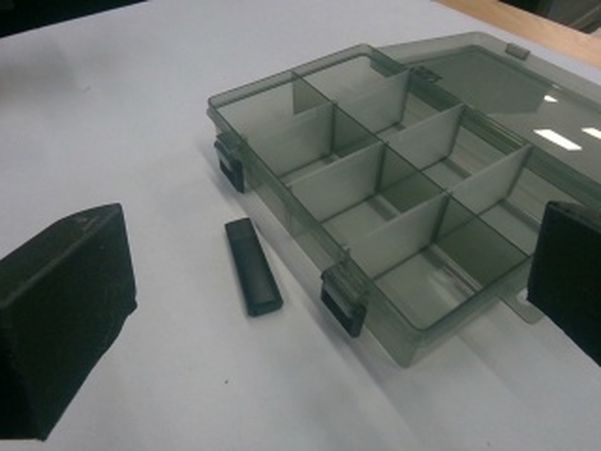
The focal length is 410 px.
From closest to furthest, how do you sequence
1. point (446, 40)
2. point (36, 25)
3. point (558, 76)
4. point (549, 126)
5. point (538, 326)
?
1. point (538, 326)
2. point (549, 126)
3. point (558, 76)
4. point (446, 40)
5. point (36, 25)

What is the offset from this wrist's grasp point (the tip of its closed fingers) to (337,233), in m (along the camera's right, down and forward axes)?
(0.012, -0.002, 0.124)

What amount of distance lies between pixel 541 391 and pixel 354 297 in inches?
3.63

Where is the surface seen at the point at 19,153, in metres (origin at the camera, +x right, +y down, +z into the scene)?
(-0.206, -0.053, 0.298)

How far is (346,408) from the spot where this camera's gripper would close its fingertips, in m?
0.096

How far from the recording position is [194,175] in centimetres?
27.6

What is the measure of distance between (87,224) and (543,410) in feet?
0.621

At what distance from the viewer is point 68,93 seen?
1.154ft

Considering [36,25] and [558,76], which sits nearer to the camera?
[558,76]

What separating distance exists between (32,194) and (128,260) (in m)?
0.232

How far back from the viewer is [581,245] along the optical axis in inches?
3.03

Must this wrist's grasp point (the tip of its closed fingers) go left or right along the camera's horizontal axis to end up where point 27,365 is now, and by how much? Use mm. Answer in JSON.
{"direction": "left", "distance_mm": 49}

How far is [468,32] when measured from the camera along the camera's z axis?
377 mm

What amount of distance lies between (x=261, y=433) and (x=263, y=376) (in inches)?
0.93

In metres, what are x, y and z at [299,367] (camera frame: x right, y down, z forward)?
(0.000, 0.065, 0.187)

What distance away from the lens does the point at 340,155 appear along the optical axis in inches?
10.84

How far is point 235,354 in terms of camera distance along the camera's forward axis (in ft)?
0.631

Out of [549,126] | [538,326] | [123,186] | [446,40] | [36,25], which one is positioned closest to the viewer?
[538,326]

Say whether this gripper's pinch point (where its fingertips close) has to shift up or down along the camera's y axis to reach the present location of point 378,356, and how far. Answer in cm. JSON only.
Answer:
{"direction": "down", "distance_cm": 5.4}

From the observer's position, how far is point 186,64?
0.375m

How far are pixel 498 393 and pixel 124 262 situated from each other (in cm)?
16.7

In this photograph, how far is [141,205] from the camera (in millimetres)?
259

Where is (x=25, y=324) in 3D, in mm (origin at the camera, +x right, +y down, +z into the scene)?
(-39, 14, 58)

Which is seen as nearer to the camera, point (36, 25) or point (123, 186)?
point (123, 186)

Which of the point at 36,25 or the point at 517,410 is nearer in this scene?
the point at 517,410

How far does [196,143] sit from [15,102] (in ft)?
0.582

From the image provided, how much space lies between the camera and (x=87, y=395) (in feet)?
0.599
